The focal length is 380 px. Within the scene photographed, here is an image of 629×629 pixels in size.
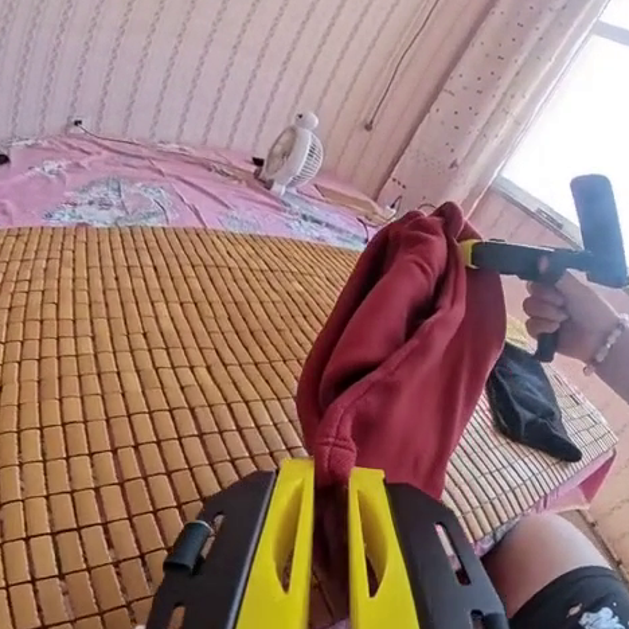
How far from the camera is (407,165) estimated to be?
219.2 cm

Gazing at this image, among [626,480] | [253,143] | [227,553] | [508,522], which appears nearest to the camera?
[227,553]

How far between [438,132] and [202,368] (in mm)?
2072

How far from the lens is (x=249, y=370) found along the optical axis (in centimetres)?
52.7

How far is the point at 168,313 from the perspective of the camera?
57.8 cm

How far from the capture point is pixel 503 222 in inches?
73.13

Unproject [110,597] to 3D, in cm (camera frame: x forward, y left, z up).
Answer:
(21.7, 17.1, -20.5)

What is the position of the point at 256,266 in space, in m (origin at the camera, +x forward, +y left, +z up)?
(0.816, 0.121, 0.103)

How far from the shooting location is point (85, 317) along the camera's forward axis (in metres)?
0.500

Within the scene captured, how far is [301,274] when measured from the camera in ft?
2.821

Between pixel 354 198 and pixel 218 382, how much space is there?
1508mm

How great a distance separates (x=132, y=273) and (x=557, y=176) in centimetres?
205.3

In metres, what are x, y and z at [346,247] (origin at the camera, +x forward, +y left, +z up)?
(1.152, -0.090, 0.200)

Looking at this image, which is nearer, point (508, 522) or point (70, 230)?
point (508, 522)

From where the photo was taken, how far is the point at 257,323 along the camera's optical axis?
2.087 feet

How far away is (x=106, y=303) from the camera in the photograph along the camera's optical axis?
0.548 m

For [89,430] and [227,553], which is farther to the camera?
[89,430]

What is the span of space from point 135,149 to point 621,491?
2.502m

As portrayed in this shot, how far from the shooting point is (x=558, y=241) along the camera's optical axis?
5.396 feet

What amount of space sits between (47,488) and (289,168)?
127.0cm

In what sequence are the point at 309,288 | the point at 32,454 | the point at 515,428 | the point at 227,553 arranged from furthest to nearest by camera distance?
the point at 309,288
the point at 515,428
the point at 32,454
the point at 227,553

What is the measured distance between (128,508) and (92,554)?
0.057 meters

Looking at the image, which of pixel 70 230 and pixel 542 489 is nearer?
pixel 542 489
